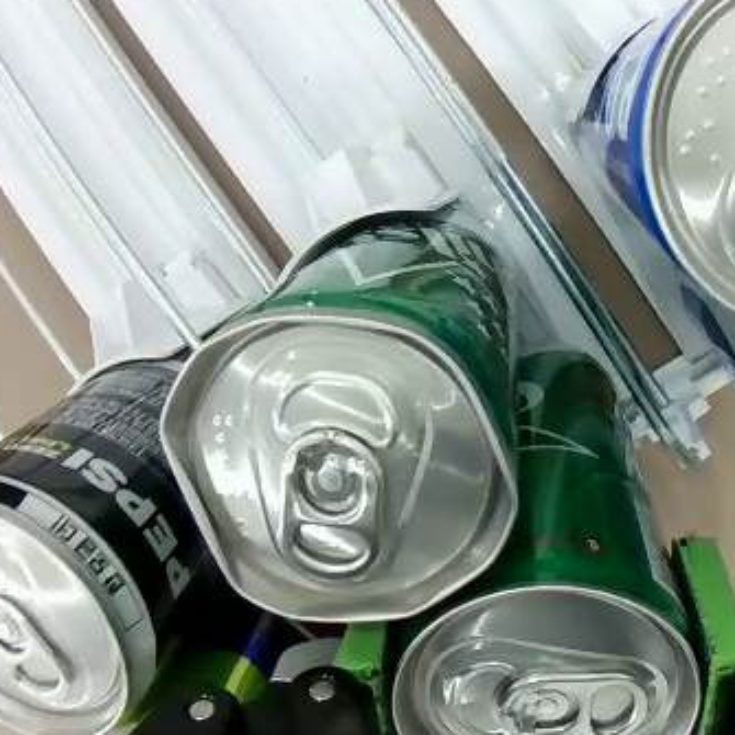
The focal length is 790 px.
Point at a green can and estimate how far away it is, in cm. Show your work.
Position in the image: (338, 433)
Opposite edges: (165, 415), (511, 411)
Span in pixels = sqrt((511 - 165)^2 + (415 - 411)^2) = 346 px
Real span: about 5.0 cm
Depth = focal length * real span / span in pixels = 790 * 5.0 / 346 = 11.4 cm
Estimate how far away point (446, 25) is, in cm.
22.0
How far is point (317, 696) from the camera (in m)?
0.103
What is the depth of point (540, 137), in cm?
22.4
